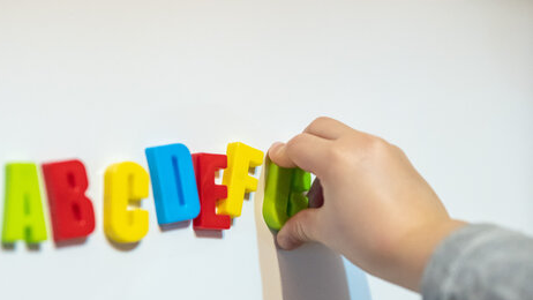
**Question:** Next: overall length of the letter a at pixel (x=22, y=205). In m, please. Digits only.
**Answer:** 0.040

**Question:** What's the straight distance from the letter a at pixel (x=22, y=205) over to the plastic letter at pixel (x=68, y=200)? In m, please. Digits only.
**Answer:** 0.025

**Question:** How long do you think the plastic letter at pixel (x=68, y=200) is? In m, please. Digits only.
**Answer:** 0.040

